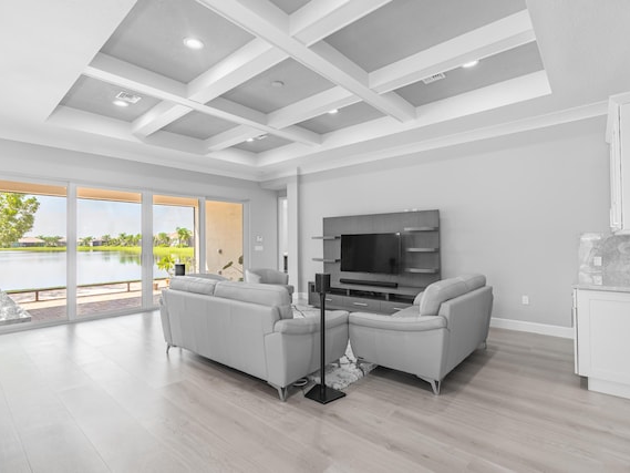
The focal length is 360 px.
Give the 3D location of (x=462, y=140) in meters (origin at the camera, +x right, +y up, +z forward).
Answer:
(2.17, 1.42, 5.26)

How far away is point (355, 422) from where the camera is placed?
2.48 meters

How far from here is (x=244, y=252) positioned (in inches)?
319

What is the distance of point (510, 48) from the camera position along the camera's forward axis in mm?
3092

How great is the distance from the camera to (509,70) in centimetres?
387

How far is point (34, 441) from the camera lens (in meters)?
2.28

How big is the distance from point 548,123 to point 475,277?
2.42m

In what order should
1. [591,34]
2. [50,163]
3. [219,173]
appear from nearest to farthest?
[591,34] < [50,163] < [219,173]

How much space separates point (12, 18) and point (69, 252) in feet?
12.9

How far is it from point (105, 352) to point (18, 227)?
8.92 ft

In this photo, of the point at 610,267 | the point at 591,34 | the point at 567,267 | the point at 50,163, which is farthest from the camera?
the point at 50,163

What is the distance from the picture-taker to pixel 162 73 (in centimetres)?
385

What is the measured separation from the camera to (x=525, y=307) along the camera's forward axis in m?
4.82

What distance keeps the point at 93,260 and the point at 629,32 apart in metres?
7.10

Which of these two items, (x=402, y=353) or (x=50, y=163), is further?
(x=50, y=163)

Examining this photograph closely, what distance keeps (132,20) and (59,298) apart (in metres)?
4.50

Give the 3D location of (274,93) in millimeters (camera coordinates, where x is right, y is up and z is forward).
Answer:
(-505, 1766, 4405)

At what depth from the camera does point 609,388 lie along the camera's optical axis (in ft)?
9.51

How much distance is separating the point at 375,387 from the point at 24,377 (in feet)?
10.6

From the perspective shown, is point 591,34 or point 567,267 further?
point 567,267

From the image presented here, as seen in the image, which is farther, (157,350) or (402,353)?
(157,350)

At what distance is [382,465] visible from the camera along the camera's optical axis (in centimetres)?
201

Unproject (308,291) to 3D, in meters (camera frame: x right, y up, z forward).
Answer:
(-0.13, -1.08, 6.98)
